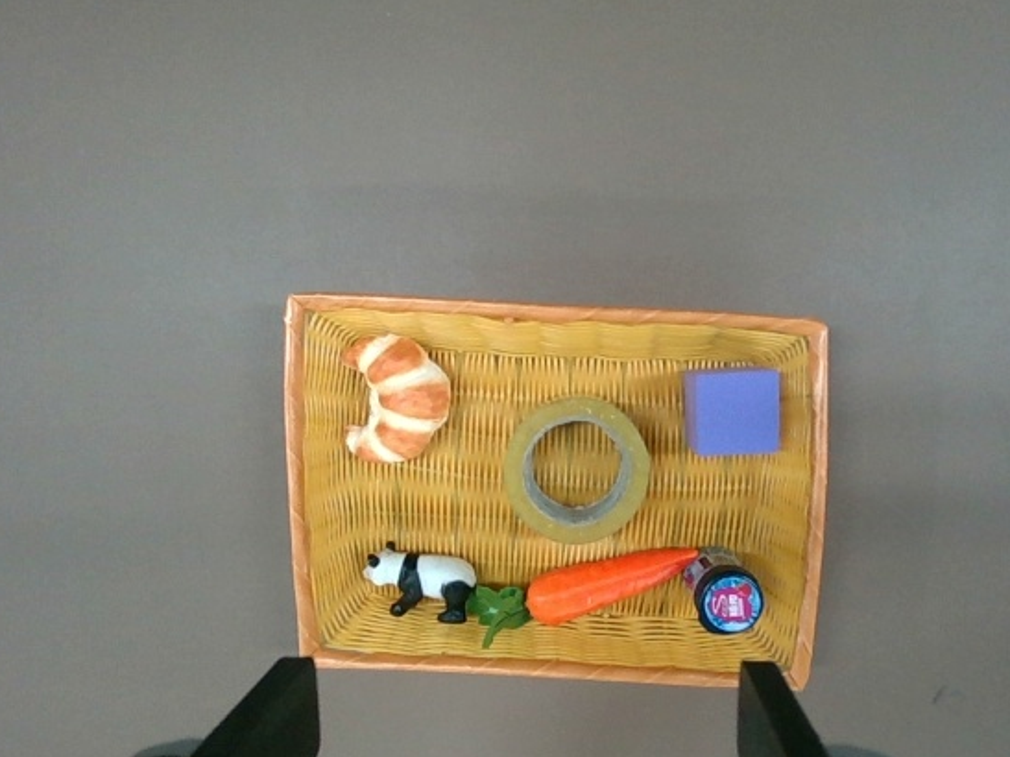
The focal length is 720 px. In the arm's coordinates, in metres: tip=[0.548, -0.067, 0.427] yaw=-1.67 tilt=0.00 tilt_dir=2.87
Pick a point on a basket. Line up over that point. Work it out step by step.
Basket: pixel (512, 359)
Where the gripper would land: (561, 460)
Error right in the picture ≈ -0.038 m
Error up in the picture ≈ 0.084 m
Picture right, in the arm's axes = (cos(yaw), sin(yaw)) = (cos(-1.67), sin(-1.67)) = (-0.099, -0.995)
Picture up, in the arm's axes = (-sin(yaw), cos(yaw)) = (0.995, -0.099)
Move = error right · picture right + error up · picture up = -0.038 · (-0.099, -0.995) + 0.084 · (0.995, -0.099) = (0.087, 0.029) m
Target = tip + move = (0.548, -0.067) + (0.087, 0.029) = (0.635, -0.038) m
Length of the move = √(0.087² + 0.029²) = 0.092 m
Lined up before the move (within 0.02 m)? 0.092 ≥ 0.02, so no
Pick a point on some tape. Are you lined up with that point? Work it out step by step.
Tape: pixel (569, 525)
Where the gripper would land: (561, 460)
Error right in the picture ≈ 0.005 m
Error up in the picture ≈ -0.044 m
Picture right, in the arm's axes = (cos(yaw), sin(yaw)) = (cos(-1.67), sin(-1.67)) = (-0.099, -0.995)
Picture up, in the arm's axes = (-sin(yaw), cos(yaw)) = (0.995, -0.099)
Move = error right · picture right + error up · picture up = 0.005 · (-0.099, -0.995) + (-0.044) · (0.995, -0.099) = (-0.044, -0.001) m
Target = tip + move = (0.548, -0.067) + (-0.044, -0.001) = (0.504, -0.068) m
Length of the move = √((-0.044)² + (-0.001)²) = 0.044 m
Lined up (within 0.02 m)? 0.044 ≥ 0.02, so no
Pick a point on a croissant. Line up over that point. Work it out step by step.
Croissant: pixel (408, 386)
Where the gripper would land: (561, 460)
Error right in the picture ≈ -0.112 m
Error up in the picture ≈ 0.064 m
Picture right, in the arm's axes = (cos(yaw), sin(yaw)) = (cos(-1.67), sin(-1.67)) = (-0.099, -0.995)
Picture up, in the arm's axes = (-sin(yaw), cos(yaw)) = (0.995, -0.099)
Move = error right · picture right + error up · picture up = -0.112 · (-0.099, -0.995) + 0.064 · (0.995, -0.099) = (0.075, 0.105) m
Target = tip + move = (0.548, -0.067) + (0.075, 0.105) = (0.623, 0.038) m
Length of the move = √(0.075² + 0.105²) = 0.129 m
Lined up before the move (within 0.02 m)? 0.129 ≥ 0.02, so no
